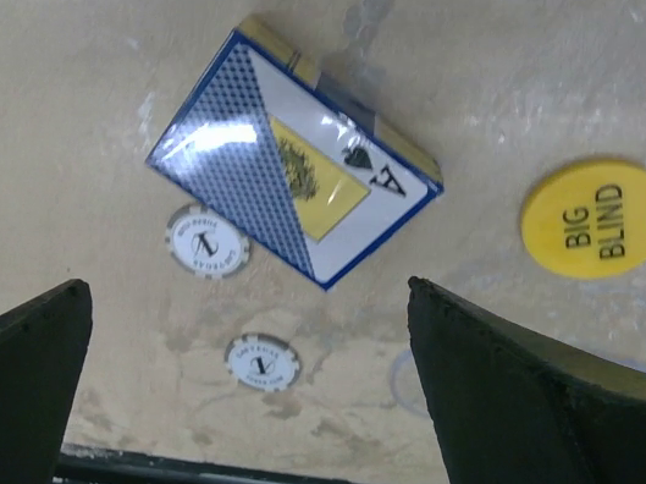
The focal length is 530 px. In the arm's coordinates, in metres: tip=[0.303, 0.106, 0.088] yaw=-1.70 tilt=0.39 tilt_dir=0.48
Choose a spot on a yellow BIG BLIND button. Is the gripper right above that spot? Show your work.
Yellow BIG BLIND button: pixel (598, 213)
Spot straight below the gripper: (284, 199)
Gap right in the image ≈ 0.114 m
Gap up in the image ≈ -0.001 m
Image right, in the arm's axes = (cos(yaw), sin(yaw)) = (cos(-1.70), sin(-1.70)) = (-0.129, -0.992)
Image up, in the arm's axes = (-sin(yaw), cos(yaw)) = (0.992, -0.129)
Move = gap right · image right + gap up · image up = 0.114 · (-0.129, -0.992) + (-0.001) · (0.992, -0.129) = (-0.016, -0.113) m
Target = tip + move = (0.303, 0.106) + (-0.016, -0.113) = (0.287, -0.007) m
Distance to move = √((-0.016)² + (-0.113)²) = 0.114 m
Lined up (within 0.02 m)? 0.114 ≥ 0.02, so no
